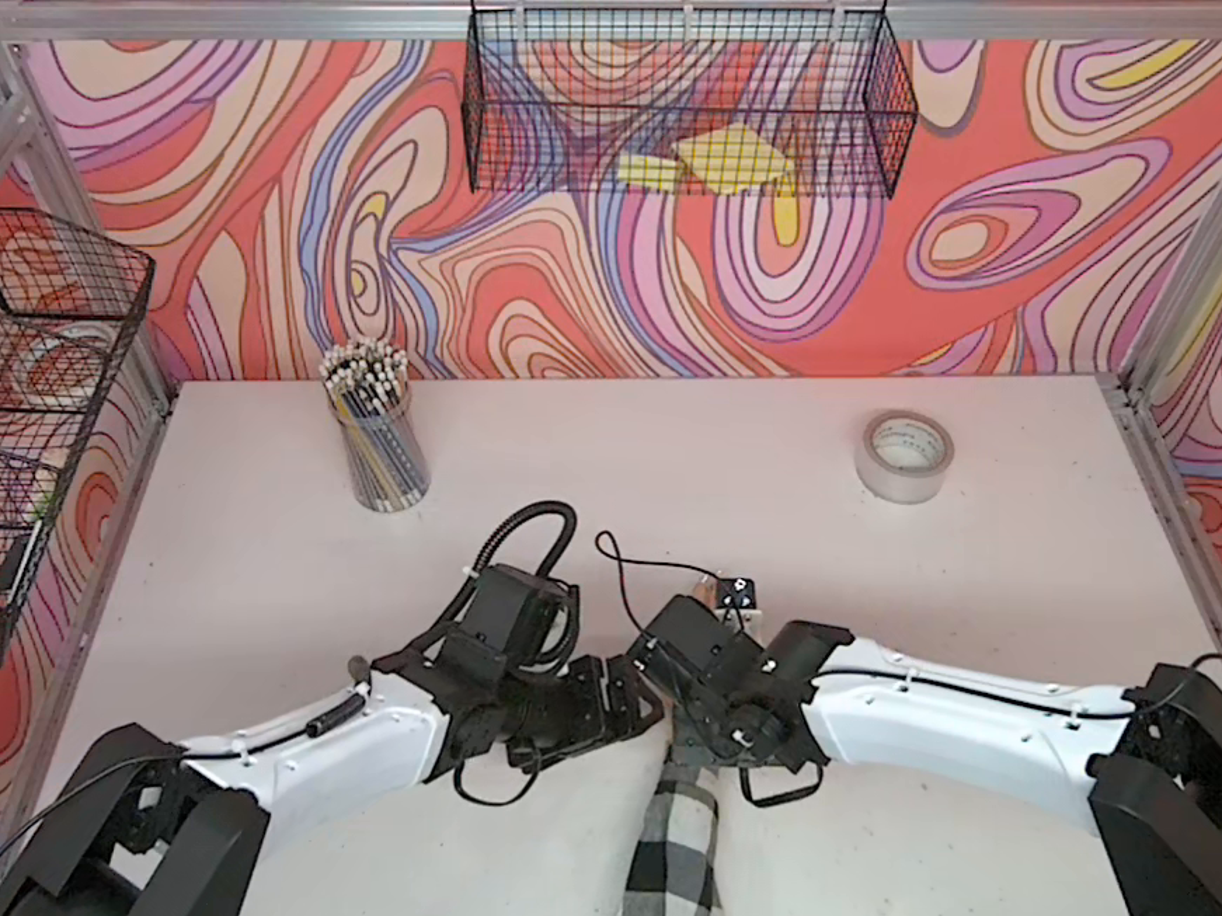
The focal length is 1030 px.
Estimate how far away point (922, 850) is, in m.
0.880
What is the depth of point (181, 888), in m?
0.447
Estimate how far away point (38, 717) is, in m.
1.007
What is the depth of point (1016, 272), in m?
1.165
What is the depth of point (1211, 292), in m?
1.141
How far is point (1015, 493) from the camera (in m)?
1.127
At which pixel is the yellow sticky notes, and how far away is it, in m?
(731, 157), 0.926 m
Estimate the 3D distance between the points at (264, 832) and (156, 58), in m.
0.782
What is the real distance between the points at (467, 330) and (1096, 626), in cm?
75.2
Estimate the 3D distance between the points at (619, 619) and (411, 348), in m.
0.618
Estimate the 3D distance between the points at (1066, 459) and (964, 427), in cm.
11.6
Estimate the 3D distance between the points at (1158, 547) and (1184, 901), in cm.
72.8
